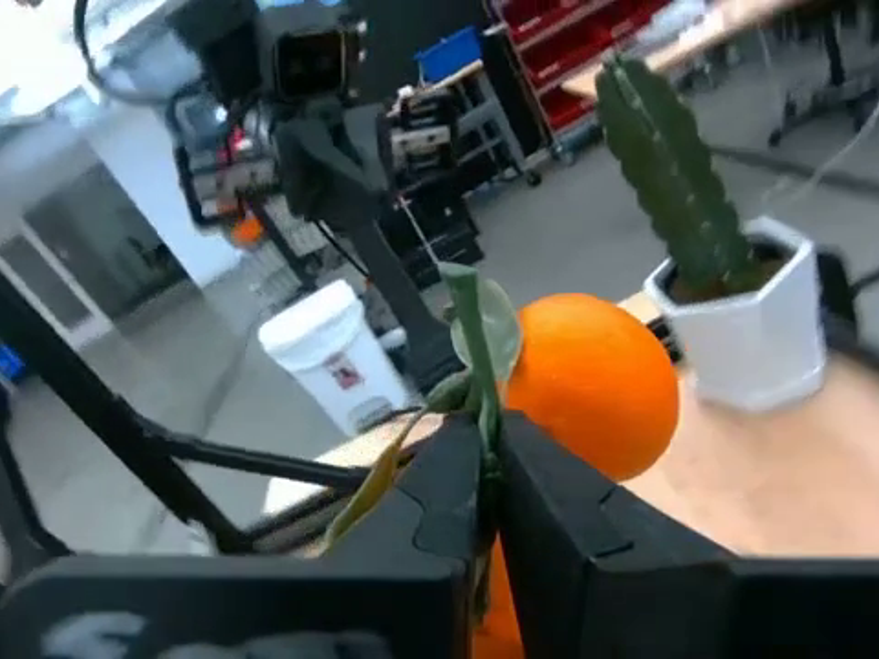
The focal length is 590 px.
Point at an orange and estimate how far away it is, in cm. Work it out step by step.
Location: (594, 378)
Edge pixels: (520, 326), (673, 433)
Span in pixels = √((673 - 520)² + (433 - 326)²) = 187 px
Actual span ≈ 4.0 cm
Depth = focal length × actual span / span in pixels = 590 × 4.0 / 187 = 12.6 cm
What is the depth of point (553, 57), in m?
3.999
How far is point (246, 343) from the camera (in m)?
4.602
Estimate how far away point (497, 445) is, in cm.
9.5
